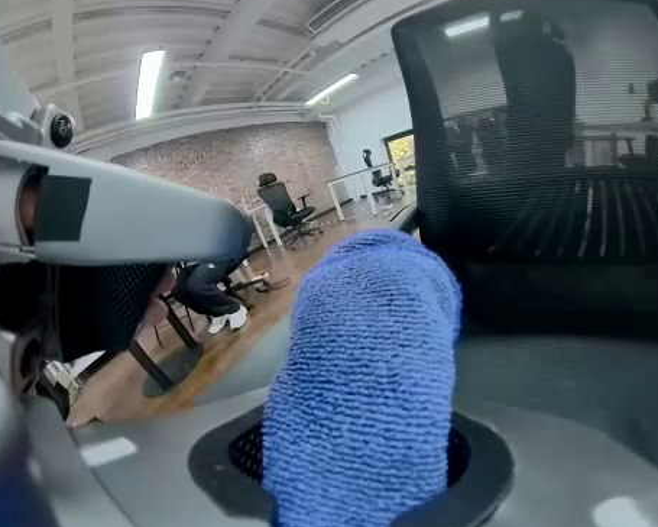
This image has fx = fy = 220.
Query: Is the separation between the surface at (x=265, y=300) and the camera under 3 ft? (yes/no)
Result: No
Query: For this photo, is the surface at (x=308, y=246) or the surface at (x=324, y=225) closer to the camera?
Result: The surface at (x=308, y=246)
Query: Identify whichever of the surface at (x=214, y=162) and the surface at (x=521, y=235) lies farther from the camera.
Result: The surface at (x=214, y=162)
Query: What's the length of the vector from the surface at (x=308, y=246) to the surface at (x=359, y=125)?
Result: Approximately 12.4 ft
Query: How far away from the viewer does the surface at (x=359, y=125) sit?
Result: Approximately 16.0 ft
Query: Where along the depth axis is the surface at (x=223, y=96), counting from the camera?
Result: Approximately 10.4 ft
